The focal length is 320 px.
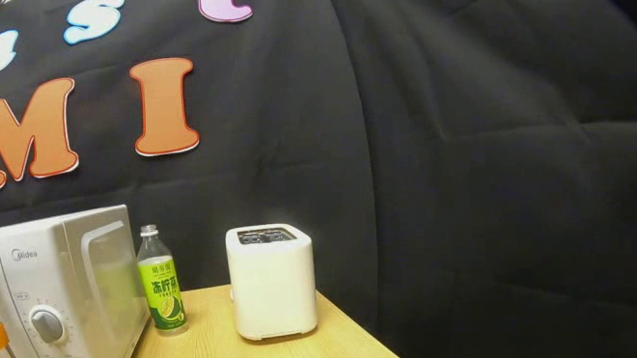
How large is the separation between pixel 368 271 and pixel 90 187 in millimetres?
805

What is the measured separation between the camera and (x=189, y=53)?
0.726 m

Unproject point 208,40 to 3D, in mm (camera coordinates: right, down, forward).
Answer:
(-275, -463, 748)

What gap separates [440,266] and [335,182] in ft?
1.209

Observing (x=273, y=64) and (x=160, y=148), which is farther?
(x=273, y=64)

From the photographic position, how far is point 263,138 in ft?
2.568

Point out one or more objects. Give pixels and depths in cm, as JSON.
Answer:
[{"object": "bottle", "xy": [159, 293], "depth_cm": 42.3}, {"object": "white toaster", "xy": [270, 281], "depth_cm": 39.8}]

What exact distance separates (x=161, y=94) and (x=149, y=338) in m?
0.654

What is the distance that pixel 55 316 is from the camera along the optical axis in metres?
0.199

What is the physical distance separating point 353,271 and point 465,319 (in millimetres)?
357

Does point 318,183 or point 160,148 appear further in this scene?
point 318,183

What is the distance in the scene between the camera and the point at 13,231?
0.194m

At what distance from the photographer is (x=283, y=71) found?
812 millimetres

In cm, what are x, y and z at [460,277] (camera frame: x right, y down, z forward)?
(34.3, 23.4, 62.6)

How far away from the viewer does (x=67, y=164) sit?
58.4 centimetres

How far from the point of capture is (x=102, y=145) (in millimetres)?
628

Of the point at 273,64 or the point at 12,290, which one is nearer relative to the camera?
the point at 12,290

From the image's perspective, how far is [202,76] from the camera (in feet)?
2.417
